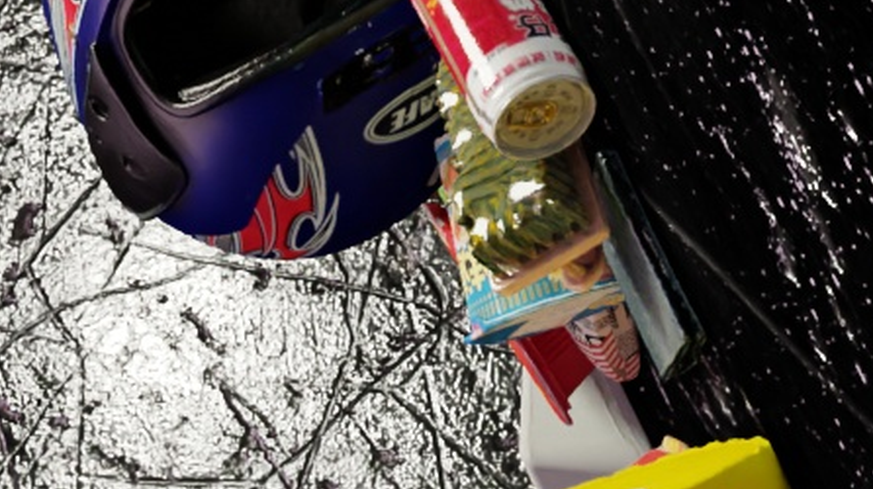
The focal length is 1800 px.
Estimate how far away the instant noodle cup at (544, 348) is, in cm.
131.4
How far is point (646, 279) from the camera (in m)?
0.85
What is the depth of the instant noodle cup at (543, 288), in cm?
95.9
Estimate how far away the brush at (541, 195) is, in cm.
86.5
